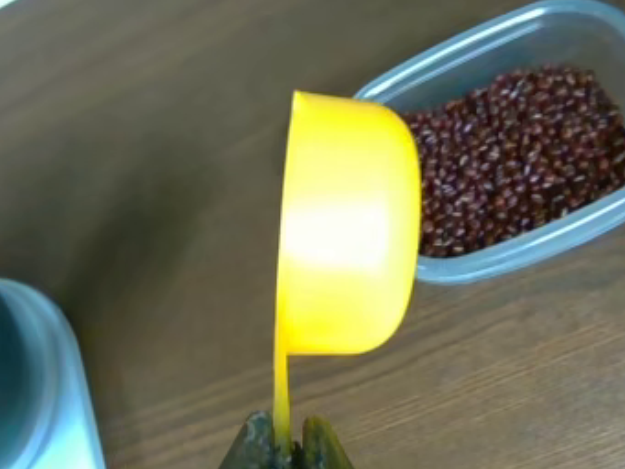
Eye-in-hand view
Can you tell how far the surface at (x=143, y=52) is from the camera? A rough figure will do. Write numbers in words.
Four hundred sixty-one millimetres.
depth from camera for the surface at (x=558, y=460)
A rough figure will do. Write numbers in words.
Three hundred four millimetres.
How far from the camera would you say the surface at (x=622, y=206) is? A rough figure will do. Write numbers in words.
Two hundred sixty-five millimetres.
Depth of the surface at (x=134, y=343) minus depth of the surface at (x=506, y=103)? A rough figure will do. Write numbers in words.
Fifty-five millimetres.
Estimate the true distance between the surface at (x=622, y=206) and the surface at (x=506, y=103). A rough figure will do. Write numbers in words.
Ninety millimetres.
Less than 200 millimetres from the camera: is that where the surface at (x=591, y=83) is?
No.
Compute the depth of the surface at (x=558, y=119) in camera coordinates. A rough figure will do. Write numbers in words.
Three hundred eighteen millimetres.
